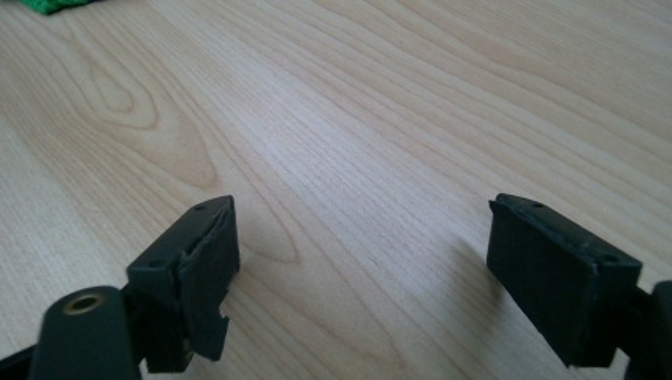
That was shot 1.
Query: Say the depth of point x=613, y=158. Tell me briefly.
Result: Looks like 5.0 inches.
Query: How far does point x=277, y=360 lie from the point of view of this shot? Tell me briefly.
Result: Point x=277, y=360 sits about 3.7 inches away.
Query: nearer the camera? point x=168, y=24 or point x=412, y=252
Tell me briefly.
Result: Point x=412, y=252, it seems.
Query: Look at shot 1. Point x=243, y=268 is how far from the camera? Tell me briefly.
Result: Estimated at 4.2 inches.
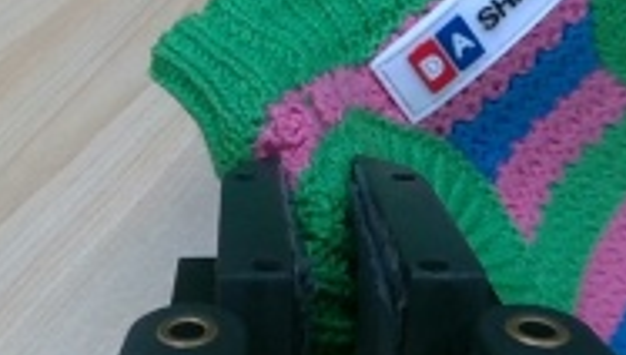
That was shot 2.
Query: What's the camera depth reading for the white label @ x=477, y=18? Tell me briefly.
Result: 5.2 inches or so.
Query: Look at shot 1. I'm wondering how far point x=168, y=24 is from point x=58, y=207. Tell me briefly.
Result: I'd say 3.8 inches.
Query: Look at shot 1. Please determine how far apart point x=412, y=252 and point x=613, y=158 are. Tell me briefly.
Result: Roughly 3.4 inches in a straight line.
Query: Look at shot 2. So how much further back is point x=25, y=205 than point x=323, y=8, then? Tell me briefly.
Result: Just about 2.9 inches.
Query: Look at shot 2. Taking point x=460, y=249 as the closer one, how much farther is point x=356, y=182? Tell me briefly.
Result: About 0.8 inches further away.
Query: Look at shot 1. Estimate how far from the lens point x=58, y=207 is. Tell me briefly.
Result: It's about 4.5 inches away.
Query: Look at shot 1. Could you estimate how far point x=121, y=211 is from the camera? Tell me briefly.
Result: I'd say 4.5 inches.
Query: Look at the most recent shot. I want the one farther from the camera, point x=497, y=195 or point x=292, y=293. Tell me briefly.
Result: Looks like point x=497, y=195.
